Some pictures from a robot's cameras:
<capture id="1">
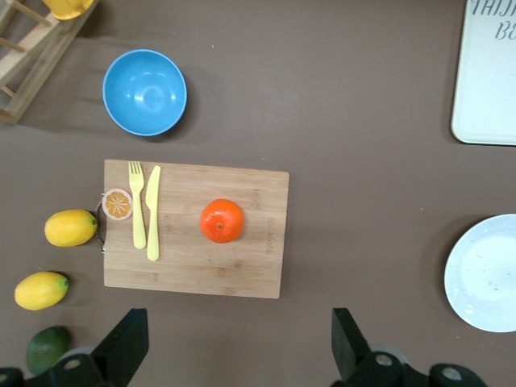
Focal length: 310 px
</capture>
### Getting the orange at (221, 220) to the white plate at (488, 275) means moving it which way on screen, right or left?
right

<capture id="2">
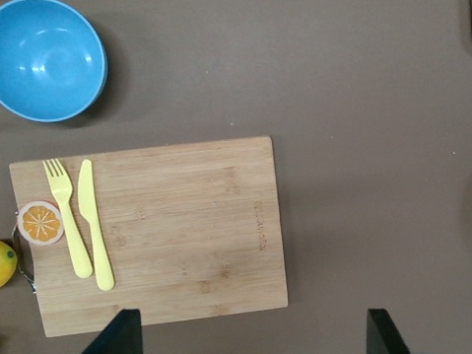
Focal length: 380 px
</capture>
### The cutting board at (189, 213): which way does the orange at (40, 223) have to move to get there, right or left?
right

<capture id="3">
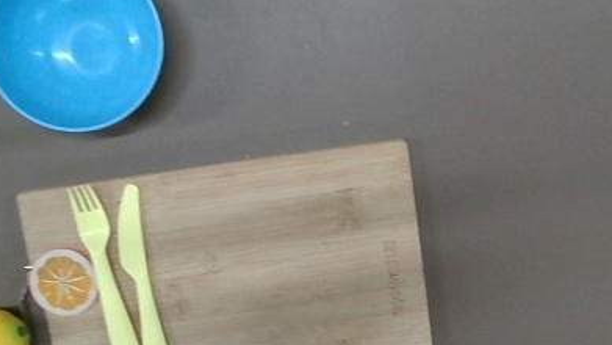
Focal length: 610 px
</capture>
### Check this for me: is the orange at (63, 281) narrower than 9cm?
yes

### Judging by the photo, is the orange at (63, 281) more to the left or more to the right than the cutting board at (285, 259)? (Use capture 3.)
left

